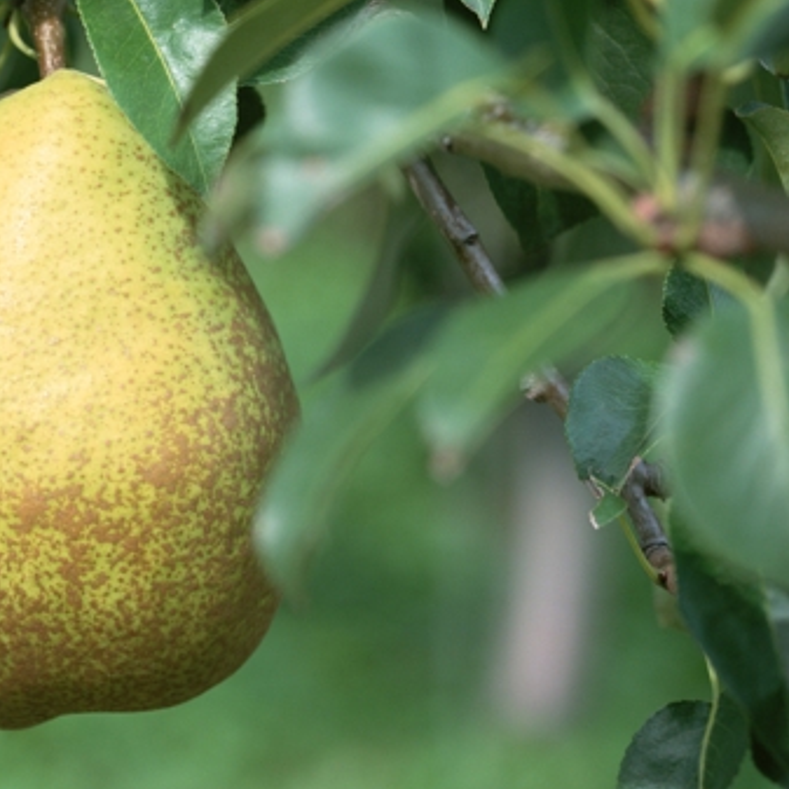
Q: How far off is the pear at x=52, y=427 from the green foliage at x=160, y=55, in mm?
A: 62
